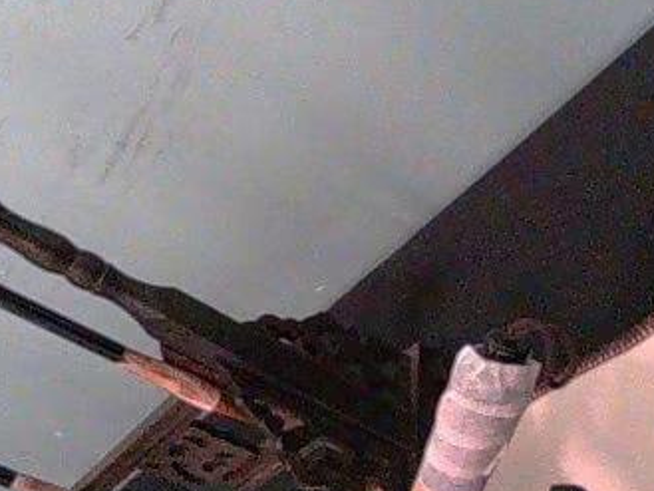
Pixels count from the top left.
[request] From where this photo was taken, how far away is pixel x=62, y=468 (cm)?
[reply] ~69.1 cm
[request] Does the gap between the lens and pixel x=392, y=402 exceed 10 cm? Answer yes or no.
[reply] Yes
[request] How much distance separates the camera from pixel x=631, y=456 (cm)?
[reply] ~23.8 cm
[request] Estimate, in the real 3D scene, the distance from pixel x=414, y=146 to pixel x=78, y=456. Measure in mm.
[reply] ~435 mm
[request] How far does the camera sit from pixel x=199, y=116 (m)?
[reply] ~0.415 m
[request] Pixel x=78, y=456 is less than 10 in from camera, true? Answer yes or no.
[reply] No
